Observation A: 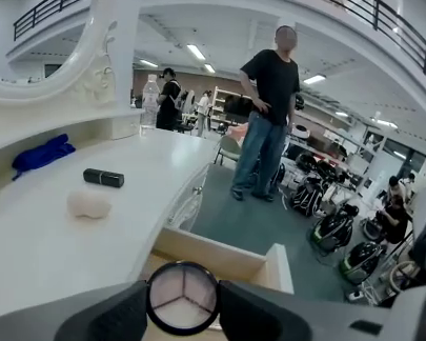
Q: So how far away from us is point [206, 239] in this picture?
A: About 10.5 inches.
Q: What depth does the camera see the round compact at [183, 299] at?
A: Looks like 2.9 inches.
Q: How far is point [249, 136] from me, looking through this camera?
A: It's roughly 66.9 inches from the lens.
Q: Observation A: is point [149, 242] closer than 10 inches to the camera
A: yes
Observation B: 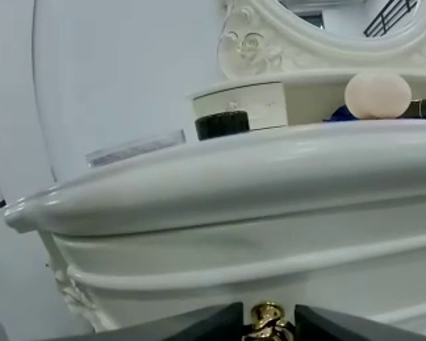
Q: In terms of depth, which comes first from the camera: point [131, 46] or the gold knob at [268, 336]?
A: That would be the gold knob at [268, 336].
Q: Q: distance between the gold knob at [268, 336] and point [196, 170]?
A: It's about 3.4 inches.
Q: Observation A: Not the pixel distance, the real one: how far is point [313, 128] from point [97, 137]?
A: Best guess: 117.4 inches.
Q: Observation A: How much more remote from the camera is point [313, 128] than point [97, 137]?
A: 82.6 inches.
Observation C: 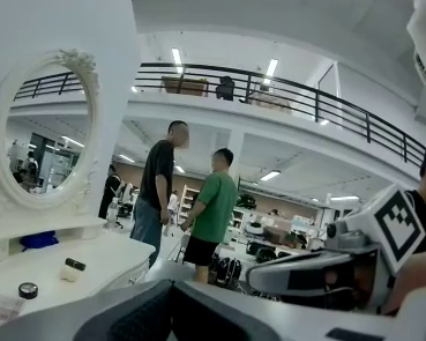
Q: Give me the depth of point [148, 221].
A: I'd estimate 56.7 inches.
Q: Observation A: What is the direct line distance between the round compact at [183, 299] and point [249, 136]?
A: Around 68.1 inches.
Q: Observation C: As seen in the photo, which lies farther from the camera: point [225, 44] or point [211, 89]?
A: My answer is point [225, 44].
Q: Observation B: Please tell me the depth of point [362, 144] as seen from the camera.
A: That's 2.2 inches.
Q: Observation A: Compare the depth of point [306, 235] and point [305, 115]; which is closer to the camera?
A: Point [306, 235] is nearer.
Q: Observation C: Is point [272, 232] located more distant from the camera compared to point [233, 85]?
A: no
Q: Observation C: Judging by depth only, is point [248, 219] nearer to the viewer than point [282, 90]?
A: yes
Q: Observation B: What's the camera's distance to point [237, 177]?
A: It's roughly 2.6 inches from the lens.
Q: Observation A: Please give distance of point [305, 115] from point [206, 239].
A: approx 109.2 inches
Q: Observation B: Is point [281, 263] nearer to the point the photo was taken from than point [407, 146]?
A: no
